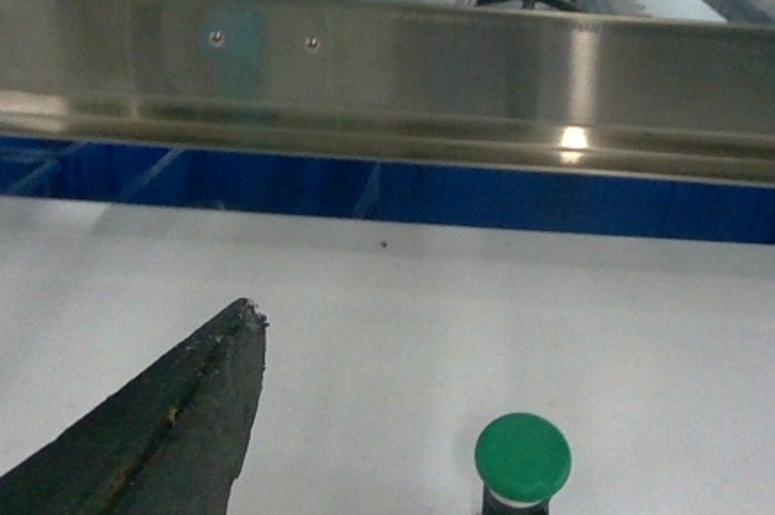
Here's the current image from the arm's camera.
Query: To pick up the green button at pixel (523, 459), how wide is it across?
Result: around 3.8cm
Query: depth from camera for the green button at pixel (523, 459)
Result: around 27.5cm
